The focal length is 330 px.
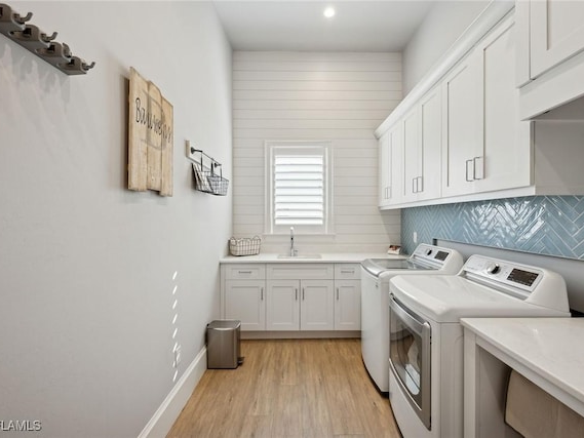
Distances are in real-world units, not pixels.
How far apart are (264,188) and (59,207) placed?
3043 mm

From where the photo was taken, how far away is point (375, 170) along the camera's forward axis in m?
4.09

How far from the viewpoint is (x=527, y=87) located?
1.29m

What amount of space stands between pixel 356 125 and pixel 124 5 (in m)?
3.00

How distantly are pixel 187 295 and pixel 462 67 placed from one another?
7.81ft

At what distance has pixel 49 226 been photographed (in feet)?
3.53

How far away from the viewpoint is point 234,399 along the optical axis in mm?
2410

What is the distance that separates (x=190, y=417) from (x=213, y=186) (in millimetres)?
1773

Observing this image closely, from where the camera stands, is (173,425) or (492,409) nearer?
(492,409)

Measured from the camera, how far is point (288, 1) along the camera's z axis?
3.14m

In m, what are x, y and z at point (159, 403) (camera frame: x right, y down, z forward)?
(-0.77, 1.08, 1.93)

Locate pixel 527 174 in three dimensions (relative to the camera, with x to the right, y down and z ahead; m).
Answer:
(1.03, -0.19, 1.41)

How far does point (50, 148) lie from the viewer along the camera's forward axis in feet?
3.53

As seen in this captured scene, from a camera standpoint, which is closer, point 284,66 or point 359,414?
point 359,414

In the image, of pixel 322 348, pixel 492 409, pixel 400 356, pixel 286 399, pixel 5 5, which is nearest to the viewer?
pixel 5 5

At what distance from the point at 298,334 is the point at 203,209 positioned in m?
1.75

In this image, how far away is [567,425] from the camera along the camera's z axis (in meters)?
0.99

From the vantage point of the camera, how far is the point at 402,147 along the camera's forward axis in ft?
10.2

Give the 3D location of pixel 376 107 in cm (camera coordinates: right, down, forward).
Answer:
(105, -140, 408)

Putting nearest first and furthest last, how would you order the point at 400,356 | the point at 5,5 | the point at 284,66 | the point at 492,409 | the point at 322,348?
the point at 5,5
the point at 492,409
the point at 400,356
the point at 322,348
the point at 284,66

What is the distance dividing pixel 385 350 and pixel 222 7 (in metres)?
3.45

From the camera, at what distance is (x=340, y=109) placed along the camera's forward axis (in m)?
4.08

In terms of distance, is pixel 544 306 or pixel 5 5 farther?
pixel 544 306
